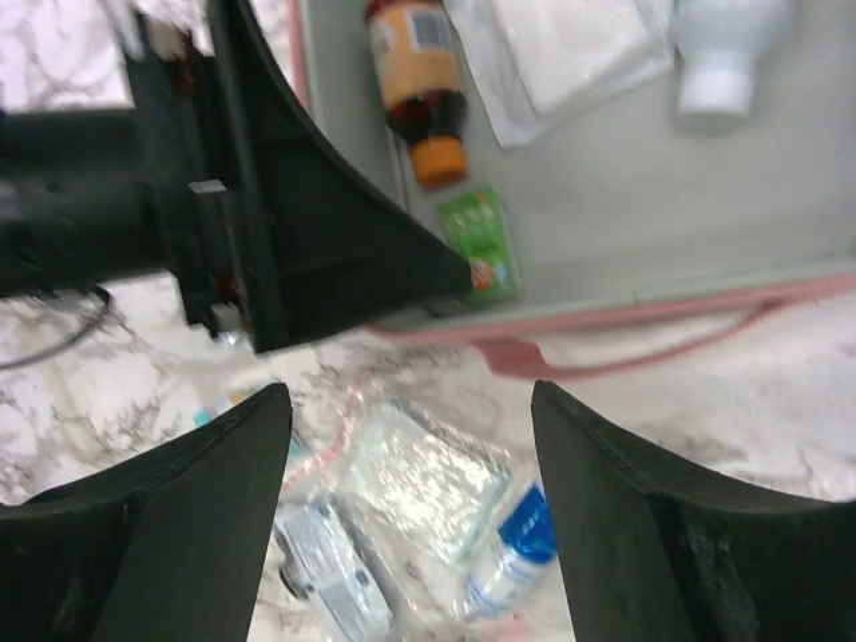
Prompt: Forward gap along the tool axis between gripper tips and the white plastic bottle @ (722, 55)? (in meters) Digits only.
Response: 0.14

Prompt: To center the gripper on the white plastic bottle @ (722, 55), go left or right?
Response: right

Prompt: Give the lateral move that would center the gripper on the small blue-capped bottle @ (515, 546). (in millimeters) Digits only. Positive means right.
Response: 50

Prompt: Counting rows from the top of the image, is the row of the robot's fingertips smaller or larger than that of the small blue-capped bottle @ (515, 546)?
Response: smaller

